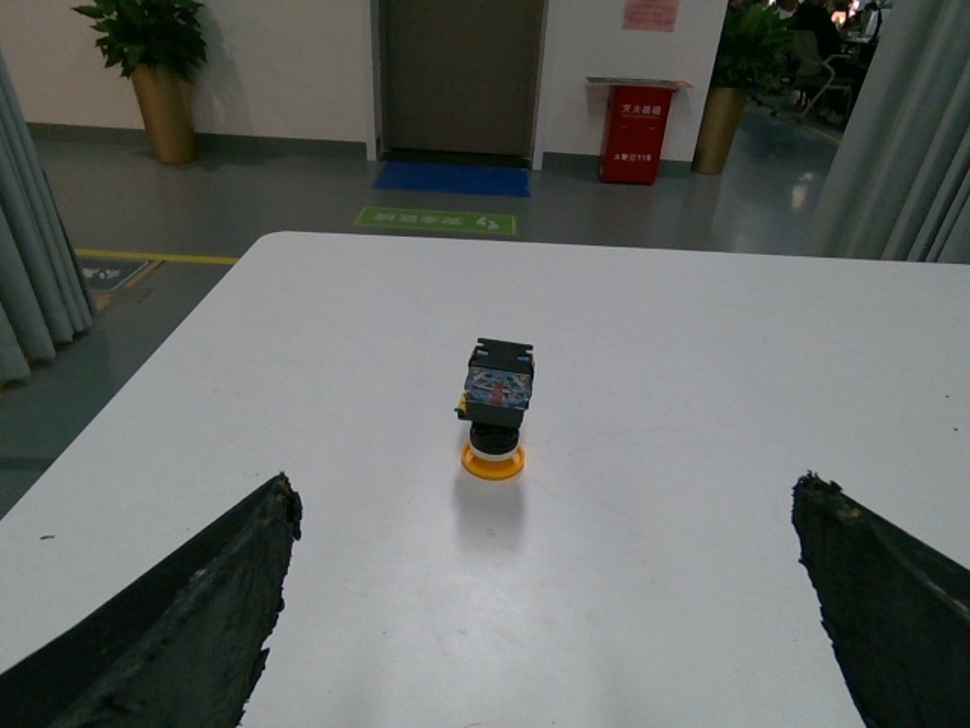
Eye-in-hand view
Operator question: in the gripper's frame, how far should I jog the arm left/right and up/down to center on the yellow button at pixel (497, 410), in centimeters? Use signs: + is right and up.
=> (-0.2, -10.9)
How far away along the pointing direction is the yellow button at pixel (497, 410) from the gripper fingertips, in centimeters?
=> 19.1
